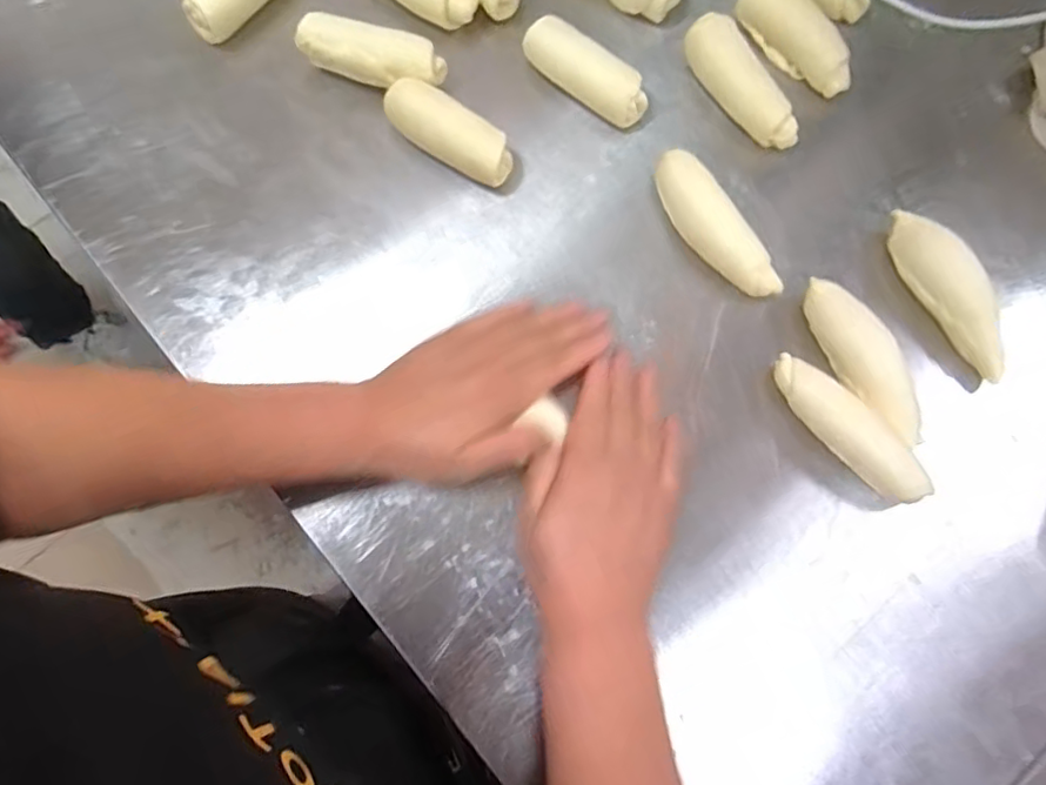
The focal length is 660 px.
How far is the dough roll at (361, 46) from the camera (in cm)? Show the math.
Endpoints: (294, 37), (447, 73)
Real size ≈ 11.0 cm
Size in pixels = √((447 − 294)² + (73 − 37)²) = 157 px
Depth = focal length × real size ÷ size in pixels = 660 × 11.0 ÷ 157 = 46.2 cm
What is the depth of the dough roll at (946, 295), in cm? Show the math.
Endpoints: (891, 213), (1003, 360)
Real size ≈ 11.8 cm
Size in pixels = √((1003 − 891)² + (360 − 213)²) = 185 px
Depth = focal length × real size ÷ size in pixels = 660 × 11.8 ÷ 185 = 42.1 cm
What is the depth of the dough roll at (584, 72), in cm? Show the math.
Endpoints: (526, 29), (645, 112)
Real size ≈ 9.9 cm
Size in pixels = √((645 − 526)² + (112 − 29)²) = 145 px
Depth = focal length × real size ÷ size in pixels = 660 × 9.9 ÷ 145 = 45.1 cm
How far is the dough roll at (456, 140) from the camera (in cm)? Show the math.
Endpoints: (386, 90), (511, 173)
Real size ≈ 10.0 cm
Size in pixels = √((511 − 386)² + (173 − 90)²) = 150 px
Depth = focal length × real size ÷ size in pixels = 660 × 10.0 ÷ 150 = 44.0 cm
